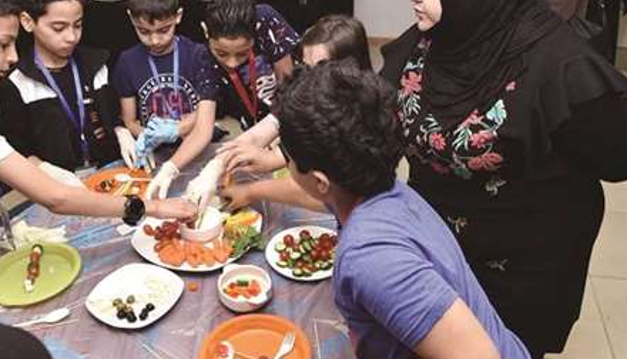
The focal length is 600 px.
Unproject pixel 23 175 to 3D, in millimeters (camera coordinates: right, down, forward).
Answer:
(-755, -9, 1516)

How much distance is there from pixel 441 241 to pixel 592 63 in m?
0.60

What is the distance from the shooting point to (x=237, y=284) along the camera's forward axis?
1.47 m

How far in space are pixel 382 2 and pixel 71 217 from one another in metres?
4.05

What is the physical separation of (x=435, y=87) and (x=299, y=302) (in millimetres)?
631

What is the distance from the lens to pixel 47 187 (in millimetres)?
1539

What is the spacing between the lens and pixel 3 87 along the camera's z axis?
2.18 m

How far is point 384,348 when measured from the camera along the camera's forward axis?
1124mm

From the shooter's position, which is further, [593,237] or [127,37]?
[127,37]

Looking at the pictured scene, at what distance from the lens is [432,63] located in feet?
5.05

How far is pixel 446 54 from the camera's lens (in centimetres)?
150

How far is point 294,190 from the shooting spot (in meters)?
1.73

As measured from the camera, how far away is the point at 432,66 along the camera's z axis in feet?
5.04

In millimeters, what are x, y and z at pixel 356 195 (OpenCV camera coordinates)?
(80, 30, 1118)

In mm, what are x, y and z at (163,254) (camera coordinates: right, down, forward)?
(-401, 199, 1578)

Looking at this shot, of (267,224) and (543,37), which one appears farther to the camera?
(267,224)

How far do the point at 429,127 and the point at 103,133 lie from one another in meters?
1.45

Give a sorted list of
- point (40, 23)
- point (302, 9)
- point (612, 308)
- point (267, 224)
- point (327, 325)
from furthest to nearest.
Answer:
point (302, 9) > point (612, 308) > point (40, 23) > point (267, 224) > point (327, 325)

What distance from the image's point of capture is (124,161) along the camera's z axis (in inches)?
83.6

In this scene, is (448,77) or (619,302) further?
(619,302)

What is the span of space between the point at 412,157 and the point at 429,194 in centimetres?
11

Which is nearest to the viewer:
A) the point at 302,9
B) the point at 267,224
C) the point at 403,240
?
the point at 403,240

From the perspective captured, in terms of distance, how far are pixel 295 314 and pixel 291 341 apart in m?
0.10
